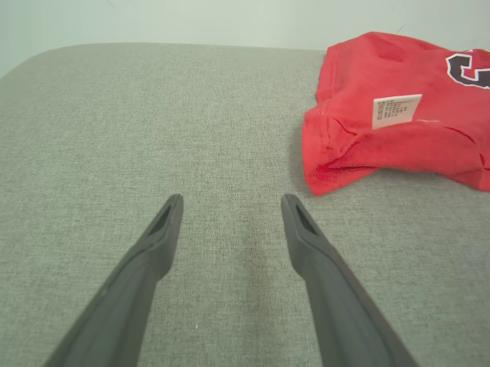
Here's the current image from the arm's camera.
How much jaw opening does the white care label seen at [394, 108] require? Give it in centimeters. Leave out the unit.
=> 2.7
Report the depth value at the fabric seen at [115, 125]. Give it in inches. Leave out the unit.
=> 7.9
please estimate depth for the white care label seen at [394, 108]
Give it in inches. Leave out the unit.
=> 6.0
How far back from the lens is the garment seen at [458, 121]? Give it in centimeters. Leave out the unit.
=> 16.4
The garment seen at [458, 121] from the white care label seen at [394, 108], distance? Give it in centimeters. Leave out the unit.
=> 5.6
